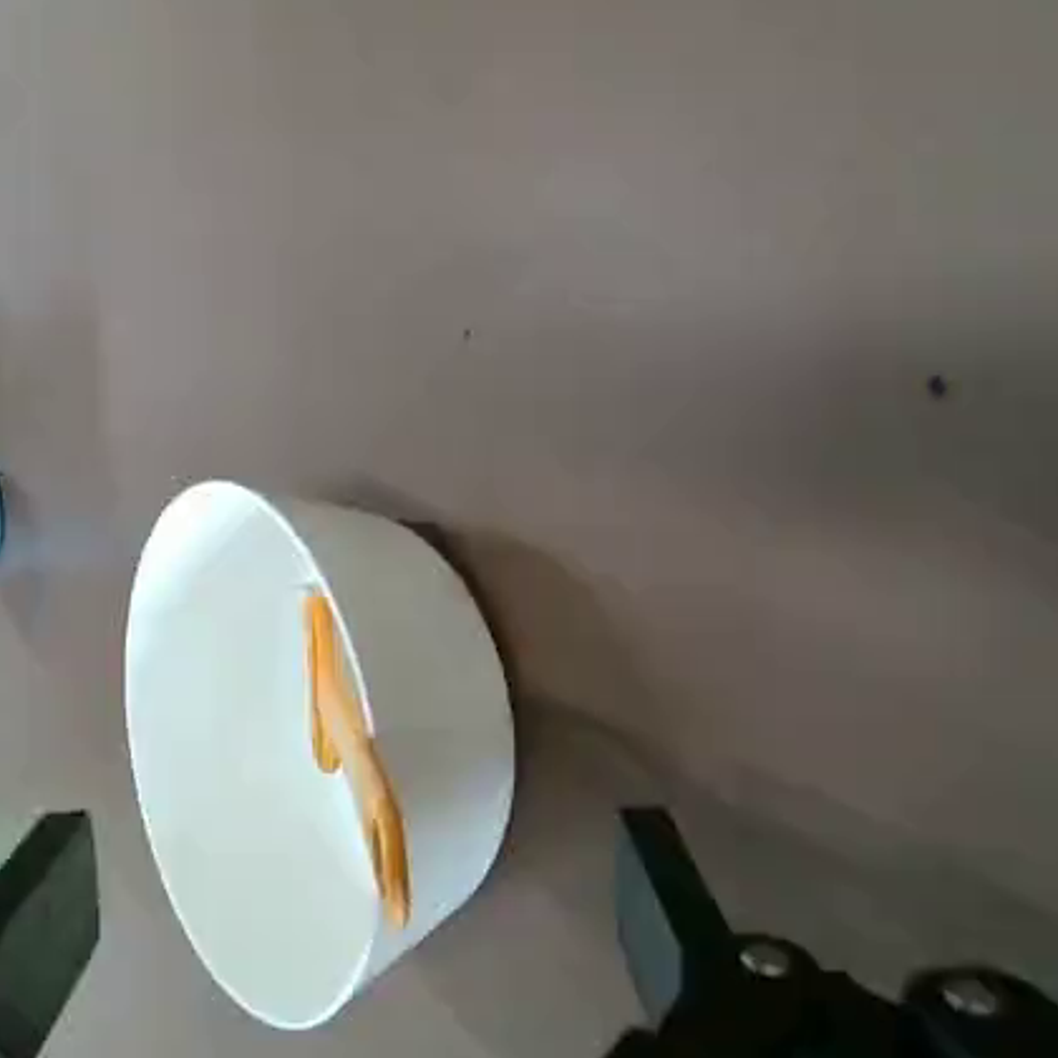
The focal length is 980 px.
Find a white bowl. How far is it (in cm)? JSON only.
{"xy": [258, 847], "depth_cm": 24.9}
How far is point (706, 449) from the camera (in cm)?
17.2
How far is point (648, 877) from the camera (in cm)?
11.6
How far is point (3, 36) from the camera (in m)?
0.474
